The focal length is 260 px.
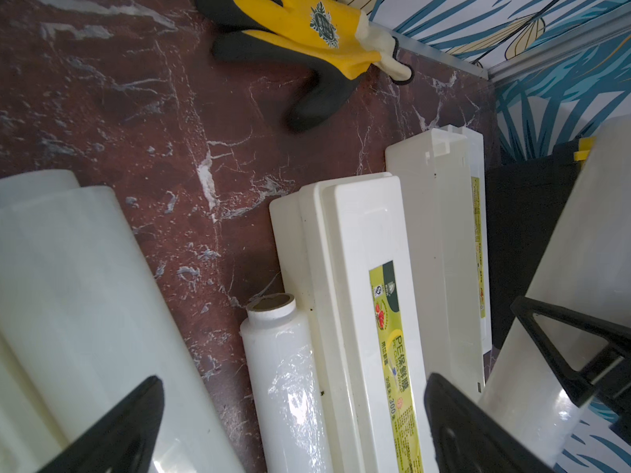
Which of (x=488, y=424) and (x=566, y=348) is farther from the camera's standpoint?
(x=566, y=348)

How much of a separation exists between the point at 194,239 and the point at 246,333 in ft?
0.261

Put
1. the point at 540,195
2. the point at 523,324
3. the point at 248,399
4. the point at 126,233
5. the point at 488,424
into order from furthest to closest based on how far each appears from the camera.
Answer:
the point at 540,195, the point at 523,324, the point at 248,399, the point at 126,233, the point at 488,424

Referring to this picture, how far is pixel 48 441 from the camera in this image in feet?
0.336

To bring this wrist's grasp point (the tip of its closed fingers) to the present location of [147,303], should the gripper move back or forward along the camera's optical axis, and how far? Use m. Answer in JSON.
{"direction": "forward", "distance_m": 0.042}

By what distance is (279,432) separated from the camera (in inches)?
7.78

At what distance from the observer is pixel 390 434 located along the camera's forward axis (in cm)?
20.6

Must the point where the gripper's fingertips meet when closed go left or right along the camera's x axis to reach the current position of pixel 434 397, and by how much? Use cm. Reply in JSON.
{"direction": "right", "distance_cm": 4.8}

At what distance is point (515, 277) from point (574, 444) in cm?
45.7

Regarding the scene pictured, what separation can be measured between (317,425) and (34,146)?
264 millimetres

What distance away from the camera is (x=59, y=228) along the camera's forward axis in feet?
0.354

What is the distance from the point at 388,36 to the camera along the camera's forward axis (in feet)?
1.096

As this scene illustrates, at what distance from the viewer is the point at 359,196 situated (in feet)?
0.621

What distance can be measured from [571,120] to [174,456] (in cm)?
80.0

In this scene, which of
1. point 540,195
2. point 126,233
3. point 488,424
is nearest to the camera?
point 488,424

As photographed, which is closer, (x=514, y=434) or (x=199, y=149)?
(x=199, y=149)

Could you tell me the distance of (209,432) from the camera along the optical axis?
0.156 m

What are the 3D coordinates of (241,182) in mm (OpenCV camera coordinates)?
(-66, -45, 229)

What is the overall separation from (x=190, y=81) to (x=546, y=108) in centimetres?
71.5

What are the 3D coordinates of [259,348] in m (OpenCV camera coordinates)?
(-0.042, 0.076, 0.190)

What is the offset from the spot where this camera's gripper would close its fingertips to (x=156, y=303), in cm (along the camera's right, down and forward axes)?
(-8.2, -1.4, 4.9)

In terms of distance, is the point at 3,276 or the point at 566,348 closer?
the point at 3,276

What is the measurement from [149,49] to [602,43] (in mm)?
752

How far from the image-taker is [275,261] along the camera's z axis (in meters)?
0.249

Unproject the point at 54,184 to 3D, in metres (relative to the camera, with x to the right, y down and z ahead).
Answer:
(-0.122, -0.023, 0.113)

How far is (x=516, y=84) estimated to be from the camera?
0.629 metres

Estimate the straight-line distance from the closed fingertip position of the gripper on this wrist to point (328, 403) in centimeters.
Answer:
14.4
